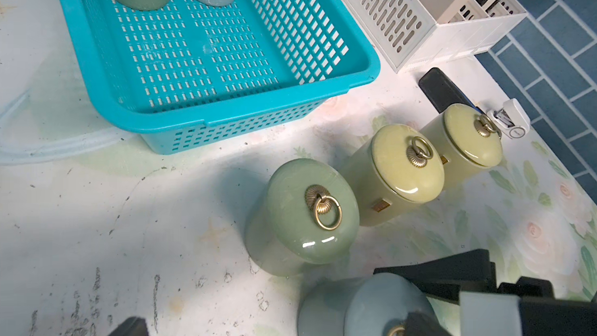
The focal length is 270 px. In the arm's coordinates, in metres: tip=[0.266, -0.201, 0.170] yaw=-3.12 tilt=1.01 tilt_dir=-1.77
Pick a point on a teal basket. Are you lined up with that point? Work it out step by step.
Teal basket: pixel (197, 74)
Spot straight below the gripper: (213, 322)
Gap right in the picture: about -0.049 m
Gap up in the picture: about 0.252 m
Picture right, in the arm's axes = (cos(yaw), sin(yaw)) = (cos(-3.12), sin(-3.12)) = (-1.000, -0.022)
Picture up, in the arm's axes = (-sin(yaw), cos(yaw)) = (0.022, -1.000)
Move = gap right * picture right + gap up * picture up = -0.049 * (-1.000, -0.022) + 0.252 * (0.022, -1.000) = (0.055, -0.251) m
Target = tip + move = (0.266, -0.201) + (0.055, -0.251) = (0.321, -0.452) m
Distance to move = sqrt(0.055^2 + (-0.251)^2) = 0.257 m
Lined up (within 0.02 m)? 0.257 >= 0.02, so no
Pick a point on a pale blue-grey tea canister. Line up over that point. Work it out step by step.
Pale blue-grey tea canister: pixel (353, 313)
Spot straight below the gripper: (213, 322)
Gap right in the picture: about 0.079 m
Gap up in the picture: about 0.004 m
Picture right, in the arm's axes = (cos(yaw), sin(yaw)) = (cos(-3.12), sin(-3.12)) = (-1.000, -0.022)
Picture up, in the arm's axes = (-sin(yaw), cos(yaw)) = (0.022, -1.000)
Move = gap right * picture right + gap up * picture up = 0.079 * (-1.000, -0.022) + 0.004 * (0.022, -1.000) = (-0.079, -0.006) m
Target = tip + move = (0.266, -0.201) + (-0.079, -0.006) = (0.187, -0.207) m
Distance to move = sqrt((-0.079)^2 + (-0.006)^2) = 0.079 m
Lined up already (within 0.02 m)? 0.079 >= 0.02, so no
